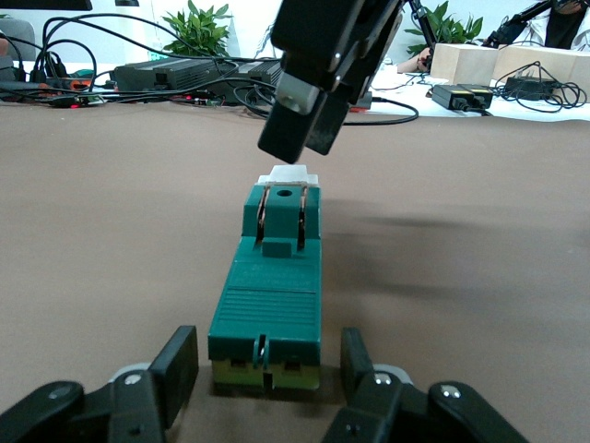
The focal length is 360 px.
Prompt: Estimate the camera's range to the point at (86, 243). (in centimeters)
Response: 24.1 cm

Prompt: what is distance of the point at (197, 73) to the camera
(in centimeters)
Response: 70.8 cm

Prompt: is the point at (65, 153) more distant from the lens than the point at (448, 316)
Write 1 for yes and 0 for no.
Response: 1

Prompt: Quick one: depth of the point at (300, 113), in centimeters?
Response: 17.4 cm

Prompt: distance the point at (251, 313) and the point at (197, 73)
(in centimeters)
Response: 68.2 cm

